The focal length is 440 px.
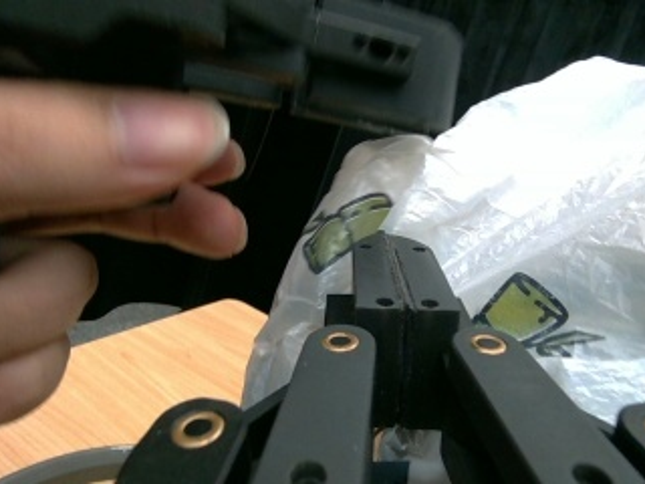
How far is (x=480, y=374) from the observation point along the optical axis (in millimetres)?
77

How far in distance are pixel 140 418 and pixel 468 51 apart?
214.6cm

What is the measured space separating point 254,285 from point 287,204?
1.104 feet

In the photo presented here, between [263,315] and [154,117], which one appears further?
[263,315]

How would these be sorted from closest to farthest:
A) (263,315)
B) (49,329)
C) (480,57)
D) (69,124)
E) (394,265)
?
(69,124) → (49,329) → (394,265) → (263,315) → (480,57)

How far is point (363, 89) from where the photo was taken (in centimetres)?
8.7

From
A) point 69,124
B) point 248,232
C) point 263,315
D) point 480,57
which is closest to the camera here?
point 69,124

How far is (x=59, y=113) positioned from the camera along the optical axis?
6.3 centimetres

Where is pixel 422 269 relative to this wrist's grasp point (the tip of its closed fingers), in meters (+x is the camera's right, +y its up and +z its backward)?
(0.011, -0.001, -0.006)

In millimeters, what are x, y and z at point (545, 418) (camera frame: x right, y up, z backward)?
(35, -27, -66)

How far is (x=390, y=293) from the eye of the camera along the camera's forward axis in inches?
4.09

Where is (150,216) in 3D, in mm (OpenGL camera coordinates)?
(-44, 6, -114)

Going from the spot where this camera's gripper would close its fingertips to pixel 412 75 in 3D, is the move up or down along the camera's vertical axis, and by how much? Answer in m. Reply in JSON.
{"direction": "up", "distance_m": 0.040}

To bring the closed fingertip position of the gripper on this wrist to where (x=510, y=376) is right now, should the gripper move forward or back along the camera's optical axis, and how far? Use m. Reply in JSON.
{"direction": "back", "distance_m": 0.035}

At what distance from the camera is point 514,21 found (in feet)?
6.378

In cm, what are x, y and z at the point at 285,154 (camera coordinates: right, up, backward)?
(-12.6, 30.3, -152.6)

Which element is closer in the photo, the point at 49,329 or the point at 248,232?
the point at 49,329

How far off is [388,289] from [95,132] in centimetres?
6.9

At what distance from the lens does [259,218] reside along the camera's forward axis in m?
1.605

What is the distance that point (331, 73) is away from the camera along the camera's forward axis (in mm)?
85

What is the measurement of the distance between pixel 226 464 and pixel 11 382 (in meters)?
0.047

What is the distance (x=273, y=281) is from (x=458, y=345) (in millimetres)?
1581

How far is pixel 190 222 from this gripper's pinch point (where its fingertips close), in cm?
5.1

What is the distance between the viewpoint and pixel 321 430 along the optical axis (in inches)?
2.52

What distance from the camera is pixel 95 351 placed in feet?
1.628

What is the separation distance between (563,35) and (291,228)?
4.839ft
